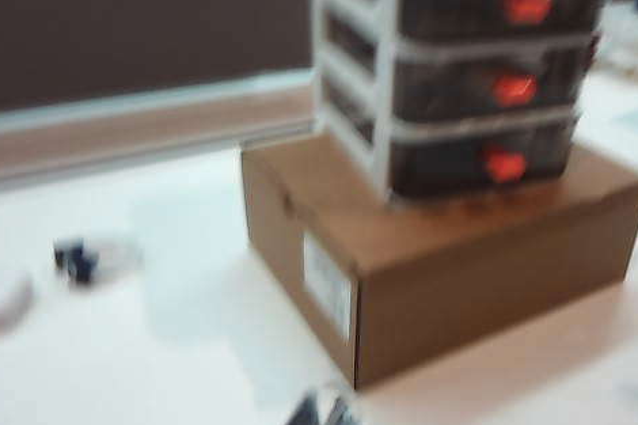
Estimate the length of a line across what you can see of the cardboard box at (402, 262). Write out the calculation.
Real span ≈ 26.6 cm
Edge pixels: (262, 257), (623, 272)
Apparent span = √((623 - 262)² + (272 - 257)²) = 361 px
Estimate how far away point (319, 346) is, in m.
0.390
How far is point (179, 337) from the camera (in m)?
0.392
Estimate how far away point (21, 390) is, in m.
0.351
